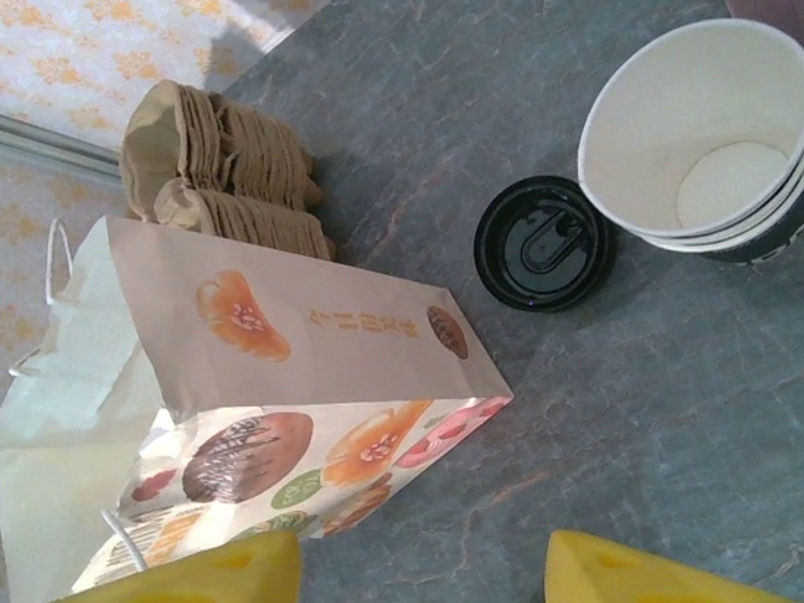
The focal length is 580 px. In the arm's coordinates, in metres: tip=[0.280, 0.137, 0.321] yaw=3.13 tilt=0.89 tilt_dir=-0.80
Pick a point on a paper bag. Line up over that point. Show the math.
Paper bag: at (316, 326)
Going straight down, the gripper lands at: (775, 457)
Offset right in the picture ≈ -0.190 m
Offset up in the picture ≈ 0.074 m
Picture right, in the arm's axes = (cos(yaw), sin(yaw)) = (cos(3.13), sin(3.13)) = (-1.000, 0.012)
Picture up, in the arm's axes = (-sin(yaw), cos(yaw)) = (-0.012, -1.000)
Move = offset right × picture right + offset up × picture up = -0.190 × (-1.000, 0.012) + 0.074 × (-0.012, -1.000) = (0.189, -0.076) m
Goal = tip + move = (0.280, 0.137) + (0.189, -0.076) = (0.469, 0.061) m
Distance to move = √(0.189² + (-0.076)²) = 0.204 m
Lined up before the move (within 0.02 m)? 0.204 ≥ 0.02, so no
